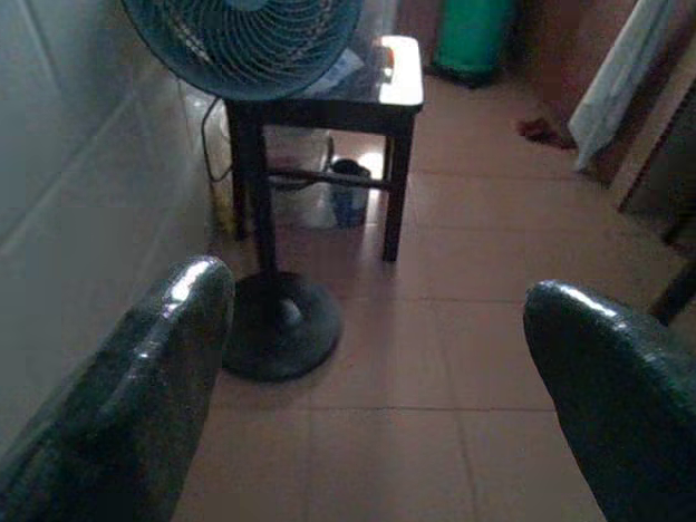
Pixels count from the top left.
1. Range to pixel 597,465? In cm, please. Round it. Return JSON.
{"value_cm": 8}
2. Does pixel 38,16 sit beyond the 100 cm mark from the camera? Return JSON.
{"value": false}
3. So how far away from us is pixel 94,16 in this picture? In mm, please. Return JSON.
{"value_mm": 551}
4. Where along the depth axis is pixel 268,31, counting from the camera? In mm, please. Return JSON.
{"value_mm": 480}
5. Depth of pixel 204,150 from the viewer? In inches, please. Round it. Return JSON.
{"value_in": 36}
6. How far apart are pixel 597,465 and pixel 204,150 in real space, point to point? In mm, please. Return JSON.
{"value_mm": 947}
